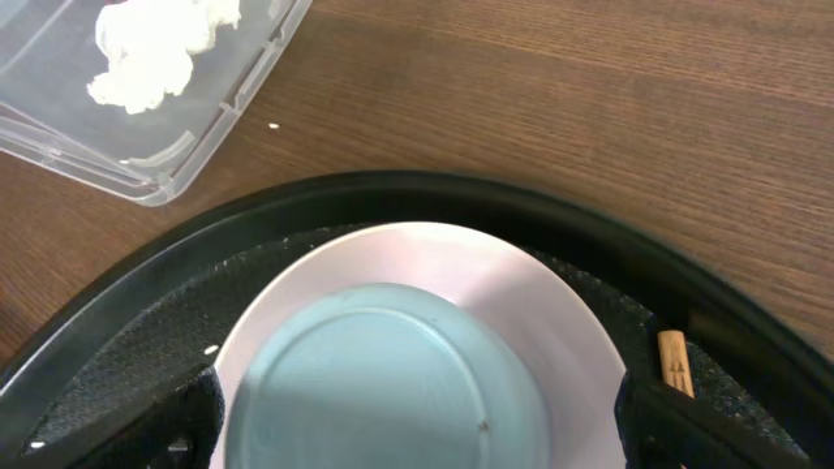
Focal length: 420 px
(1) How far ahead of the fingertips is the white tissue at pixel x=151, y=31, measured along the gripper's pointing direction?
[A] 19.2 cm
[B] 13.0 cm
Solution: [A] 19.2 cm
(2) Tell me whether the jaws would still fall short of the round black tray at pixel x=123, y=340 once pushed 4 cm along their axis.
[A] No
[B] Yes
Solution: [B] Yes
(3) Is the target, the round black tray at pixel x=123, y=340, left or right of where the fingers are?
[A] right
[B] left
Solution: [B] left
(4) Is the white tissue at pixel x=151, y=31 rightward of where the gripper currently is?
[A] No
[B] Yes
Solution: [A] No
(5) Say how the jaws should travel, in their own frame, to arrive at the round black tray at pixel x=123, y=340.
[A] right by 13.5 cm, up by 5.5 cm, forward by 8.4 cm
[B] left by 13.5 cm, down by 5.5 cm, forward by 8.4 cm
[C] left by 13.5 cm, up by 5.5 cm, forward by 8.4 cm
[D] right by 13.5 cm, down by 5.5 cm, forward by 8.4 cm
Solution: [B] left by 13.5 cm, down by 5.5 cm, forward by 8.4 cm
